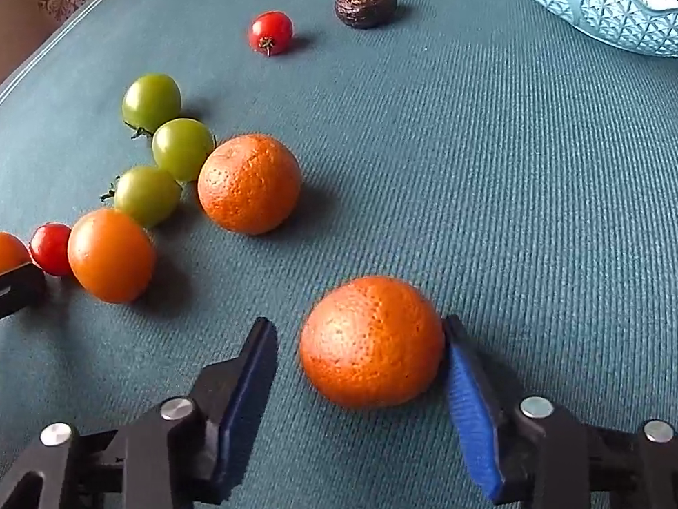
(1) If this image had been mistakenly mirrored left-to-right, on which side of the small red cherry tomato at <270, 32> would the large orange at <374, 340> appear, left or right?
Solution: Left
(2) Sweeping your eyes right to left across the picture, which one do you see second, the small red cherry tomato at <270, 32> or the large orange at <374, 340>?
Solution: The small red cherry tomato
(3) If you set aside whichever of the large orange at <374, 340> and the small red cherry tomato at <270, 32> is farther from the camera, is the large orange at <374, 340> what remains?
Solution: Yes
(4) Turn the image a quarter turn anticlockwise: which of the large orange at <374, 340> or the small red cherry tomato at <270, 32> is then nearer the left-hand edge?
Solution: The small red cherry tomato
